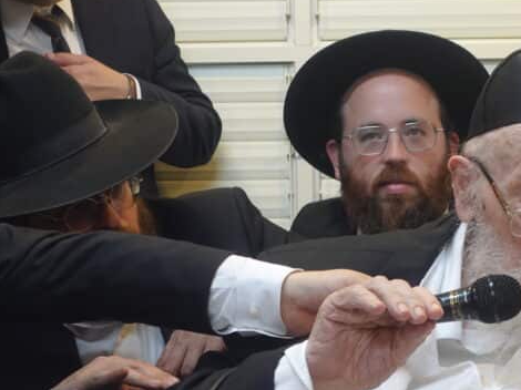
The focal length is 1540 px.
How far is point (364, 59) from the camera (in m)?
2.203
